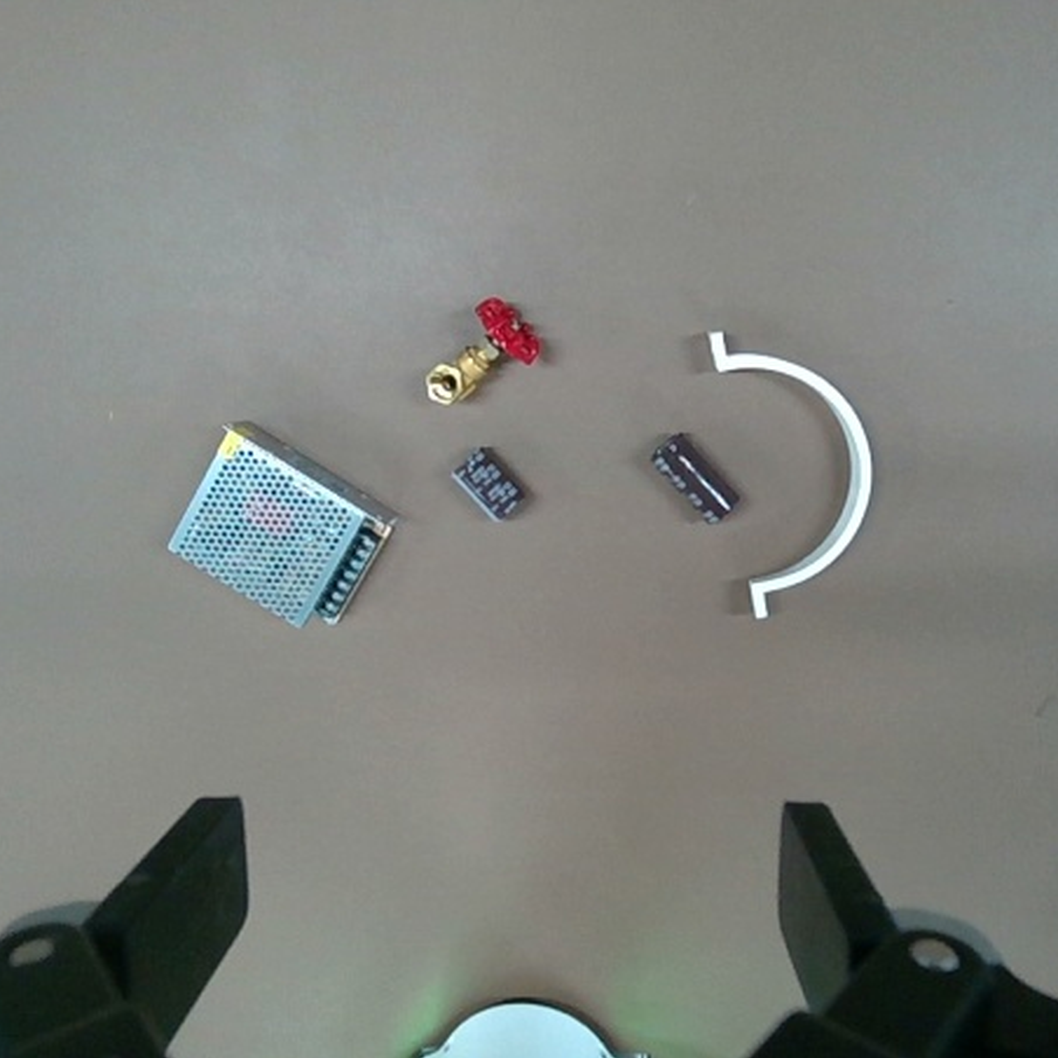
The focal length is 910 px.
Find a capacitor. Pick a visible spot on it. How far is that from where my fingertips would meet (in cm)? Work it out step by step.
Where the fingertips would meet: at (512, 851), depth ≈ 16.4 cm
Capacitor: at (696, 476), depth ≈ 61.2 cm
Forward = object depth - fingertip depth = 61.2 - 16.4 = 44.8 cm
Right of the fingertips ≈ 9.6 cm
Down from the fingertips ≈ -8.4 cm
Straight-line distance = √(forward² + right² + down²) = √(44.8² + 9.6² + (-8.4)²) = 46.6 cm
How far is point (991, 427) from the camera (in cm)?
61.8
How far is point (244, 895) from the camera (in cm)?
15.6
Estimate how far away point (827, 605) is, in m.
0.649
